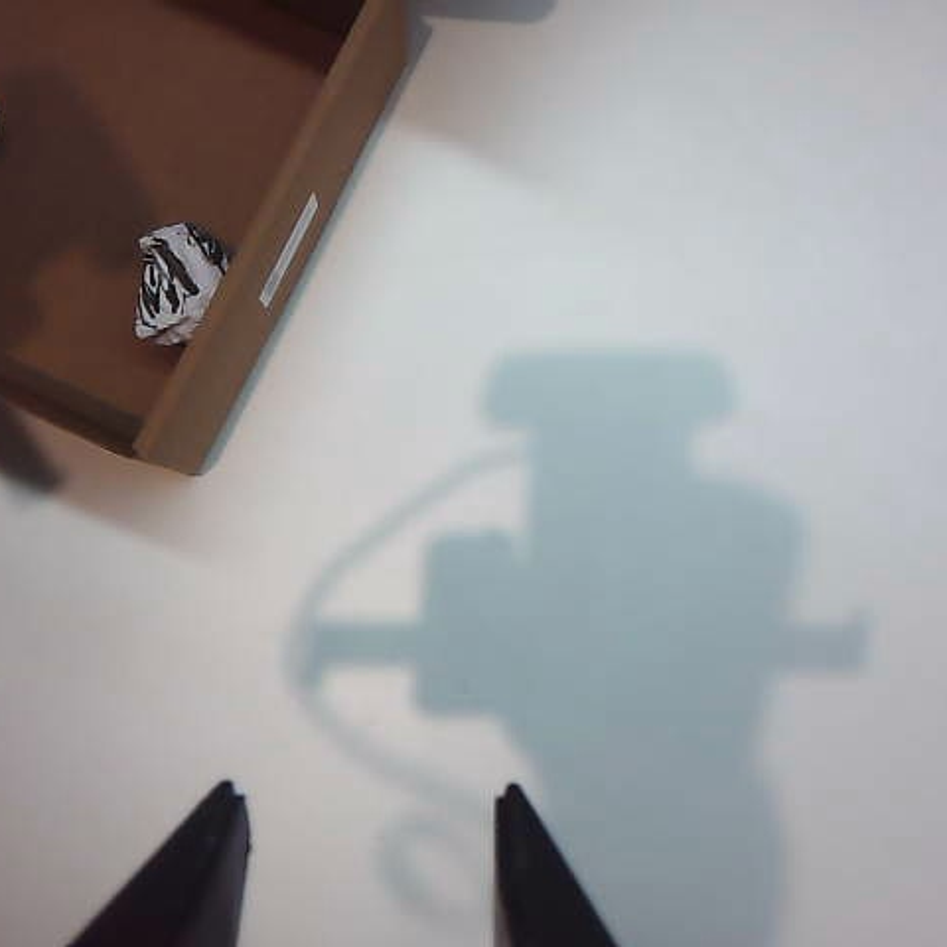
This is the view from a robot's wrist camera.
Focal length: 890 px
* **sideways alignment to the box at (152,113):** 12 cm left
* **the box forward distance from tips along the gripper's axis:** 31 cm
